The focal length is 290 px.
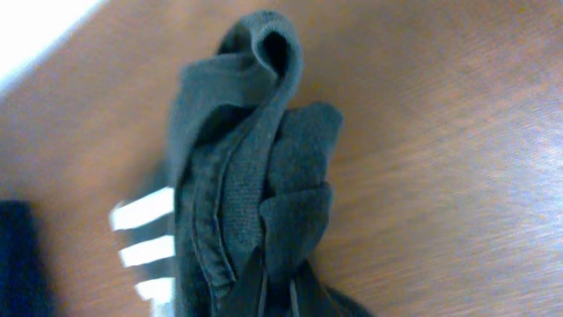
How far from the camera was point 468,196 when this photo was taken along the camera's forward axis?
17.5 centimetres

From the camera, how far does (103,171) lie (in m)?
0.271

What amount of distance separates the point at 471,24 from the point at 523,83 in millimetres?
46

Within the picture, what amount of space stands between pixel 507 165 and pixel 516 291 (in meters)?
0.076

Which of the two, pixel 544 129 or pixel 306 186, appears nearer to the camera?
pixel 306 186

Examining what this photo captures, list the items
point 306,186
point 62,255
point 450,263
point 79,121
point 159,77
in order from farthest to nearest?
point 62,255 > point 79,121 > point 159,77 > point 450,263 > point 306,186

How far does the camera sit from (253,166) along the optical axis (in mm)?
103

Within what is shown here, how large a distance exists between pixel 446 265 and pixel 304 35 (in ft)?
0.590

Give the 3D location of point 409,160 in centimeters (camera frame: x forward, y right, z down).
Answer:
(18.4, 8.2, 0.1)

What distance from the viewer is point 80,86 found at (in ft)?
0.893

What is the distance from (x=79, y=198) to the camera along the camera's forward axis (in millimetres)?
284

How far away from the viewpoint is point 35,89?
29.2 centimetres

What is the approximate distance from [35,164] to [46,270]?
11.5cm

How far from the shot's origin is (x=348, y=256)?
20.1 cm

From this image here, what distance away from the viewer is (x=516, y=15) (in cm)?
16.1

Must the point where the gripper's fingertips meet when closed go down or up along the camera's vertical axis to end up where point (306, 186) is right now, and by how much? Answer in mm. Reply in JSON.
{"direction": "up", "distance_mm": 24}

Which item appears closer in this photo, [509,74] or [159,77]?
[509,74]

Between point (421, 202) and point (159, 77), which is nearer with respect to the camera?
point (421, 202)

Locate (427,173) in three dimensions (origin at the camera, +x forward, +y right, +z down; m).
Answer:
(0.181, 0.093, 0.009)

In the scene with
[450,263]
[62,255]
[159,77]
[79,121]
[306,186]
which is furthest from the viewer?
[62,255]

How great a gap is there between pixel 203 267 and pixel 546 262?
193 millimetres

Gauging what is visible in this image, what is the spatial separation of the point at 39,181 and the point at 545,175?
43.4cm

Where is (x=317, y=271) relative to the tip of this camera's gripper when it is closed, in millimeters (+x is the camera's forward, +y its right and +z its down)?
(114, 27, 49)

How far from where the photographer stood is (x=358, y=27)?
189mm

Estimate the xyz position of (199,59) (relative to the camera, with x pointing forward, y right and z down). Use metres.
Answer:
(0.228, -0.066, -0.080)

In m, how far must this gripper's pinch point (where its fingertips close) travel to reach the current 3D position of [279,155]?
0.036

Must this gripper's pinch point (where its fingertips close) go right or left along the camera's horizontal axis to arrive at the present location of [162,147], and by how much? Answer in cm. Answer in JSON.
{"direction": "left", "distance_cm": 10.3}
